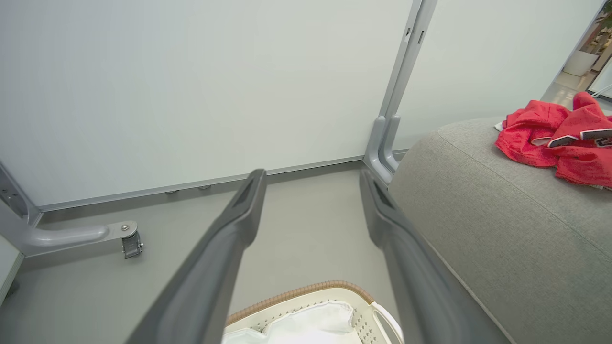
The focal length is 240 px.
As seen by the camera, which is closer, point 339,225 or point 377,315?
point 377,315

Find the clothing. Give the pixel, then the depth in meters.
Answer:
(549, 144), 0.397 meters

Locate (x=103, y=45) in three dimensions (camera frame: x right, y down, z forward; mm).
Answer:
(-370, -213, 402)

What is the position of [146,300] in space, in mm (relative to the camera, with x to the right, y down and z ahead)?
(-339, 289, 471)

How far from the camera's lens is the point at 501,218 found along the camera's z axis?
1.285 ft

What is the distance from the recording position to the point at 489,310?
0.419 metres

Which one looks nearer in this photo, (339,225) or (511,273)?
(511,273)

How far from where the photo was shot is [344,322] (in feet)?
1.342

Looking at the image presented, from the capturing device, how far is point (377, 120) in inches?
30.56

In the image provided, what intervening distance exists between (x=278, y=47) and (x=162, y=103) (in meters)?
0.284

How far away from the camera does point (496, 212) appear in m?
0.399

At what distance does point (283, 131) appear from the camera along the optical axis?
0.666 meters

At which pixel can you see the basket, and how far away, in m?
[299, 291], 0.383 m

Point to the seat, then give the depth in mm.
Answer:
(502,229), 389 mm

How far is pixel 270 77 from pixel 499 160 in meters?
0.511

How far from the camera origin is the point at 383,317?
35.6 centimetres

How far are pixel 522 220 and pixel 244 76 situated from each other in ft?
1.976

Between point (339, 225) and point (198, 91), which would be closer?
point (198, 91)

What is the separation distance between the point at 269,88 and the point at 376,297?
56.1cm

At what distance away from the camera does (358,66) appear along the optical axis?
63.8cm
